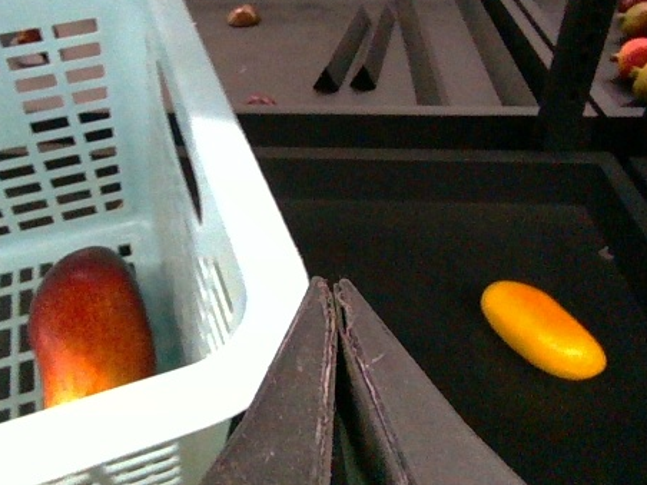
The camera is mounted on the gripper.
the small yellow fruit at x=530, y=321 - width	6.4 centimetres
